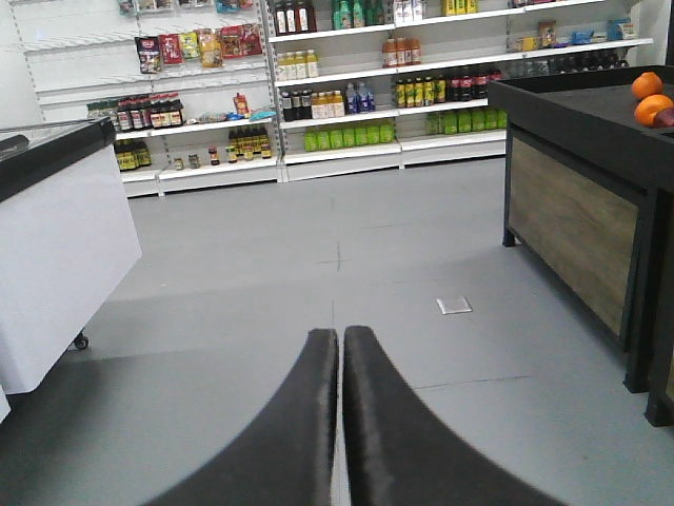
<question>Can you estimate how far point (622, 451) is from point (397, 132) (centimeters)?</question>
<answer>312.9 centimeters.</answer>
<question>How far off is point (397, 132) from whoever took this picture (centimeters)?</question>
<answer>407.5 centimeters.</answer>
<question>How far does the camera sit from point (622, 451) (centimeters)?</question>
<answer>125.0 centimeters.</answer>
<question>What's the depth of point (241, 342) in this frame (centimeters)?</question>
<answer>189.9 centimeters.</answer>
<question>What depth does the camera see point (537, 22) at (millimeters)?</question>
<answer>3866 millimeters.</answer>
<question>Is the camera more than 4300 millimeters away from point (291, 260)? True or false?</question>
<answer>False.</answer>
